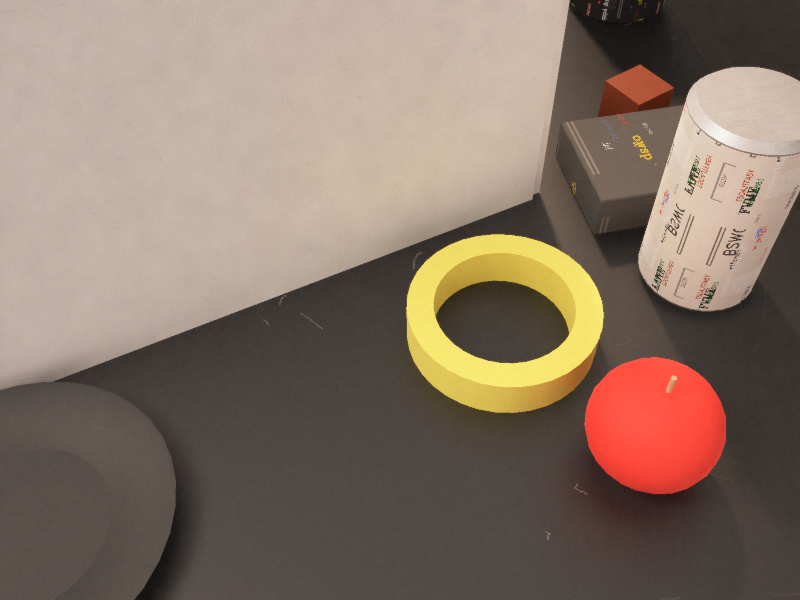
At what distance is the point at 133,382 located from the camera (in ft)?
1.463

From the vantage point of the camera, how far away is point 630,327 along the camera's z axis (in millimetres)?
465

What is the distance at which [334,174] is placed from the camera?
0.435 metres

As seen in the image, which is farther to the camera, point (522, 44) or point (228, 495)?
point (522, 44)

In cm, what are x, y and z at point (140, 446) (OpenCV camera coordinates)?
(-12.7, 7.2, 40.7)

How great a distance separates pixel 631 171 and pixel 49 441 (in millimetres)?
360

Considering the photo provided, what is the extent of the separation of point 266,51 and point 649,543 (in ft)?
0.928

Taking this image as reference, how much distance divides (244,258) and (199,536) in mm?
146

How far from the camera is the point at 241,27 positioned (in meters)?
0.350

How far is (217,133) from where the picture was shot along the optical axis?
1.256ft

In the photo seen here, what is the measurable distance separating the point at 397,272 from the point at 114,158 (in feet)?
0.601

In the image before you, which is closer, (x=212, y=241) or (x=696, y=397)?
(x=696, y=397)

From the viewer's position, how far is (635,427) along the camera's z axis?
0.365 metres

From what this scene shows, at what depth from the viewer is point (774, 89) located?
402 millimetres

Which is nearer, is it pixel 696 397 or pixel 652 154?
pixel 696 397

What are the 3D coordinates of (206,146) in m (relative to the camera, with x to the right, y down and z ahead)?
(-0.090, -0.071, 0.385)

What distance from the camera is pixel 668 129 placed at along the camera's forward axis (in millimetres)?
528
